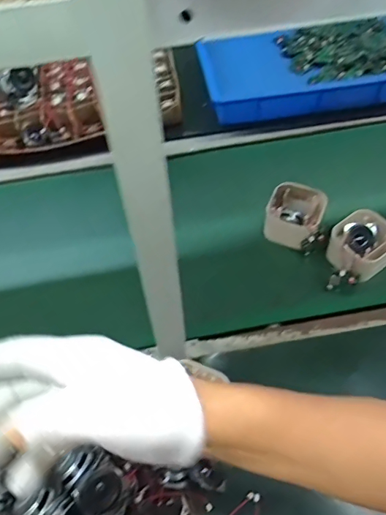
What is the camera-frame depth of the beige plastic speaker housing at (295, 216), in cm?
80.8
